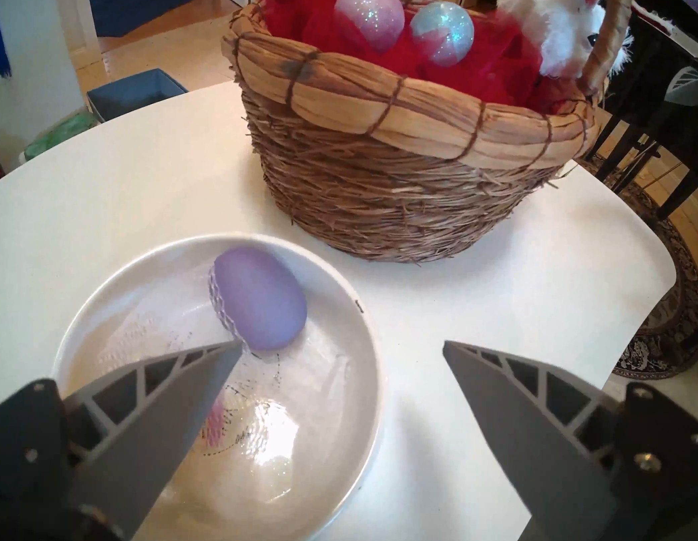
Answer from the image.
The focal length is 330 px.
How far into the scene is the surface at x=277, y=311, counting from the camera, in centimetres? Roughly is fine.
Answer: Depth: 15 centimetres.
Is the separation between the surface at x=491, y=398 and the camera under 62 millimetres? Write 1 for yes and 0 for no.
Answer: 0
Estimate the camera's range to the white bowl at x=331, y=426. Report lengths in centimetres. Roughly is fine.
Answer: Maybe 15 centimetres.
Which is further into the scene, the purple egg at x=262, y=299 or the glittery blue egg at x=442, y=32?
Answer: The glittery blue egg is more distant.
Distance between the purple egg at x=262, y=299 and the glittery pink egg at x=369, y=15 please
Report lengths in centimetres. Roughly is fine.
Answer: ~16 centimetres
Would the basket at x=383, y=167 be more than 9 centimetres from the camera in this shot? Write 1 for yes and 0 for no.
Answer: 1
